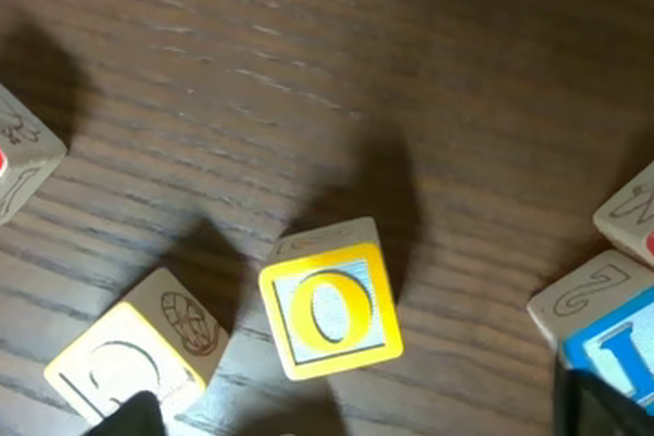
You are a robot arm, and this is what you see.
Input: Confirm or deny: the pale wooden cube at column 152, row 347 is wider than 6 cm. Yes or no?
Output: No
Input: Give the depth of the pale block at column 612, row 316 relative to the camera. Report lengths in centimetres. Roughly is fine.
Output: 14 cm
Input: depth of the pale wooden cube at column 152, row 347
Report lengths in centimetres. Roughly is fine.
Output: 14 cm
